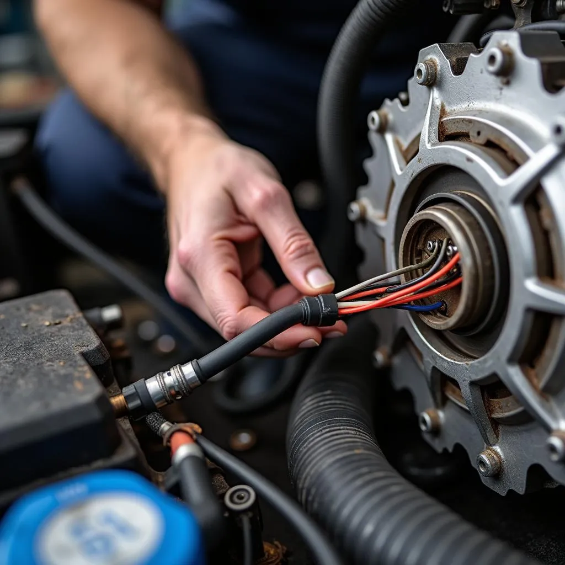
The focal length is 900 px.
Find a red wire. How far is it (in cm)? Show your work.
Position in the image: (406, 290)
Edges: (340, 313), (458, 261)
Span in the image = √((458 - 340)² + (313 - 261)²) = 129 px
Physical span ≈ 7.5 cm
Depth = focal length · physical span / span in the image = 900 · 7.5 / 129 = 52.3 cm
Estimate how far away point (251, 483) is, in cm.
48.3
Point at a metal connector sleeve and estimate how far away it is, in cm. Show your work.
Position in the image: (172, 384)
Edges: (150, 395), (195, 373)
Span in the image = √((195 - 150)² + (395 - 373)²) = 50 px
Physical span ≈ 2.9 cm
Depth = focal length · physical span / span in the image = 900 · 2.9 / 50 = 52.2 cm
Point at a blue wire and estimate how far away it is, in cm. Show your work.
Position in the image: (420, 308)
Edges: (389, 307), (443, 304)
Span in the image = √((443 - 389)² + (307 - 304)²) = 54 px
Physical span ≈ 3.2 cm
Depth = focal length · physical span / span in the image = 900 · 3.2 / 54 = 53.3 cm
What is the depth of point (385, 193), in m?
0.60
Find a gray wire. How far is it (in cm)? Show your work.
Position in the image: (389, 275)
Edges: (335, 297), (436, 255)
Span in the image = √((436 - 335)² + (297 - 255)²) = 109 px
Physical span ≈ 6.5 cm
Depth = focal length · physical span / span in the image = 900 · 6.5 / 109 = 53.7 cm
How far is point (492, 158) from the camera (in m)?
0.49
